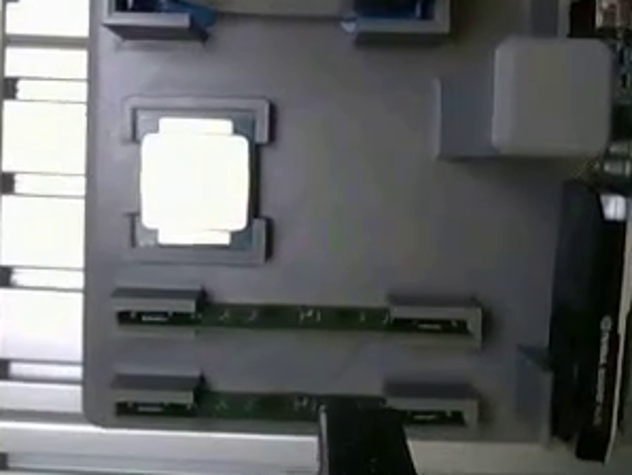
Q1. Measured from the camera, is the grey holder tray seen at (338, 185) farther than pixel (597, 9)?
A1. yes

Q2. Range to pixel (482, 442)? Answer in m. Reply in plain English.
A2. The z-distance from the camera to pixel (482, 442) is 0.355 m.

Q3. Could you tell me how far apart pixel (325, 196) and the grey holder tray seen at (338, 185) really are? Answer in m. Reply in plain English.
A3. The straight-line distance between pixel (325, 196) and the grey holder tray seen at (338, 185) is 0.007 m.

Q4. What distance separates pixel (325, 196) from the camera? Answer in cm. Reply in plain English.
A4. The distance between the lens and pixel (325, 196) is 33.8 cm.

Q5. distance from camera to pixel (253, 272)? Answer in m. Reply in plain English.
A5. Pixel (253, 272) lies at roughly 0.341 m from the camera.

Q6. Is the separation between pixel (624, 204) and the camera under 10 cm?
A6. no

